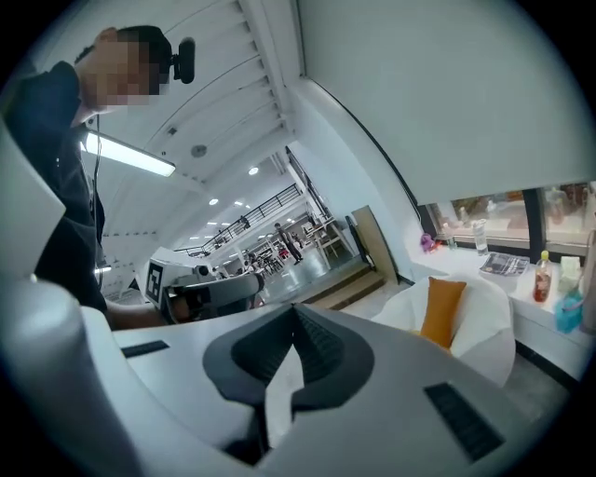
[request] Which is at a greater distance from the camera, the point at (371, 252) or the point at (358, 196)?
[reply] the point at (371, 252)
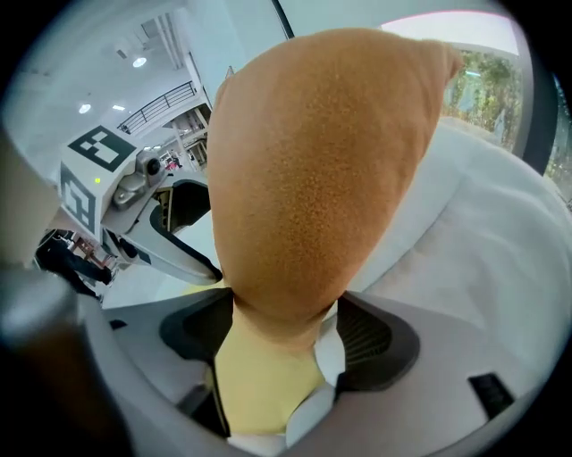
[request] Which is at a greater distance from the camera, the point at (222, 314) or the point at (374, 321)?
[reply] the point at (222, 314)
